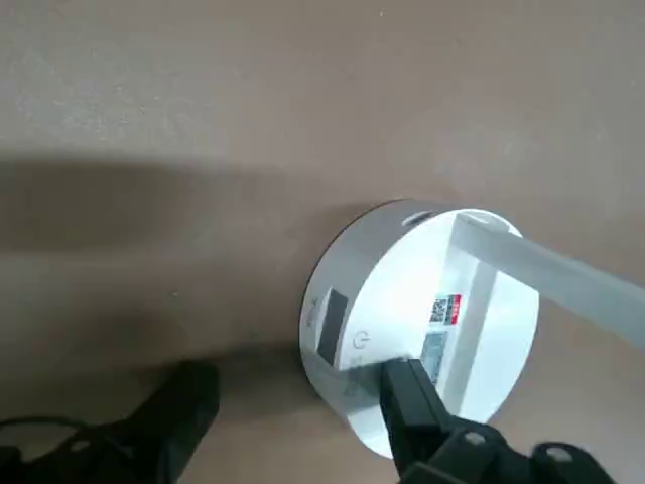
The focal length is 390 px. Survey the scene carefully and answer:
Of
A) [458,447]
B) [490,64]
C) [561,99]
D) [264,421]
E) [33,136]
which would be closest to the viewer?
[458,447]

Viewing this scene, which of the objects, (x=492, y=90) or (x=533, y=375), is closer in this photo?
(x=492, y=90)

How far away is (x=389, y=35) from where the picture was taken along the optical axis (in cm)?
17.0

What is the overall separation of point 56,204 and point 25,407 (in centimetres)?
7.2

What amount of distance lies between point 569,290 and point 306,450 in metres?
0.143

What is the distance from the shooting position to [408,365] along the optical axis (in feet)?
0.486

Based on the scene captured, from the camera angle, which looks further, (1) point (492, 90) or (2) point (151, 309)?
(1) point (492, 90)

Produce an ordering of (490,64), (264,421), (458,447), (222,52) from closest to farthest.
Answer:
(458,447), (222,52), (264,421), (490,64)

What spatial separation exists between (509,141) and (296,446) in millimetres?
198

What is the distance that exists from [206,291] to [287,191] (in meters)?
0.052

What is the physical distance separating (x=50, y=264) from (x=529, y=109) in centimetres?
24.2

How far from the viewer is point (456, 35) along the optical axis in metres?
0.187

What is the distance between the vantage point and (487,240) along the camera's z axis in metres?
0.147

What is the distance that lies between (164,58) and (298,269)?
9.5cm

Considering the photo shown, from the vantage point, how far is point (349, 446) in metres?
0.206

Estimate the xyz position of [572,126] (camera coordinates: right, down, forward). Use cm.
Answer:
(15.5, -7.5, 24.1)

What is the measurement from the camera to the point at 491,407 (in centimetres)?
19.4

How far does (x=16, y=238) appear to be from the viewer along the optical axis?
0.123 meters

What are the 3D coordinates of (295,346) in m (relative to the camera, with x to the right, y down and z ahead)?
(-0.014, 0.046, 0.179)

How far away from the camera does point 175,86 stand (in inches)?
5.35

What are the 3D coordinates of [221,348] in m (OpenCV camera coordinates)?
(-0.044, 0.043, 0.162)

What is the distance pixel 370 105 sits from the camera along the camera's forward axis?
173mm

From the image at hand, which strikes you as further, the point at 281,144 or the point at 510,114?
the point at 510,114
